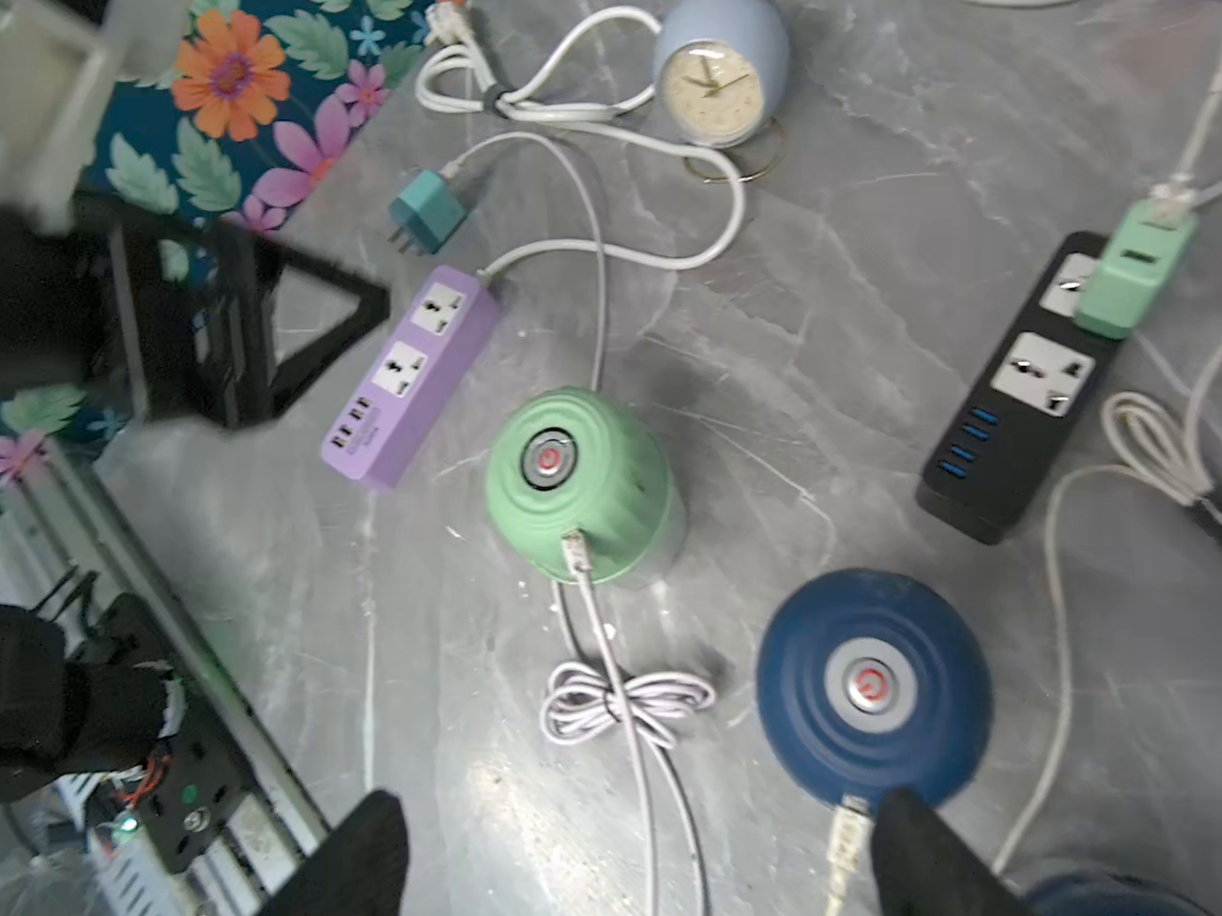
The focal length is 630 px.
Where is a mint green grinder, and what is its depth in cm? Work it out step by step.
Pixel: (575, 469)
Edge pixels: (532, 564), (641, 424)
Span in the image = sqrt((641 - 532)**2 + (564 - 424)**2) = 177 px
True span ~ 8.0 cm
Distance from the camera = focal length * true span / span in the image = 630 * 8.0 / 177 = 28.5 cm
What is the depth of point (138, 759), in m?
0.416
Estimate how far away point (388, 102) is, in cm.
61.4
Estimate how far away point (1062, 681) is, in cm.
29.6
